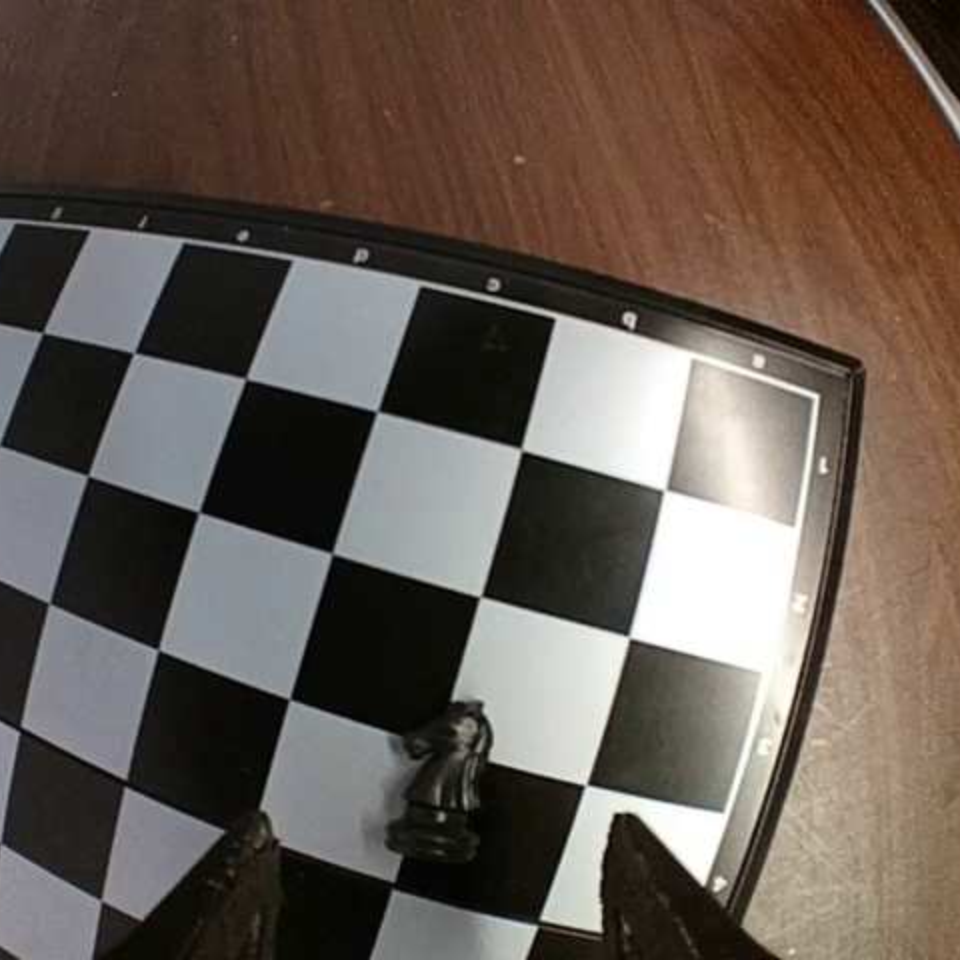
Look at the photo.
Which way must you shift to be aligned with the board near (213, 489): left or right?
=> Left.
Would the gripper still be short of the board after advancing 13 cm in the direction it points?
=> No.
Using the camera on my hand, how far up or down is the board from where I point, in cm?
=> 3.0 cm up.
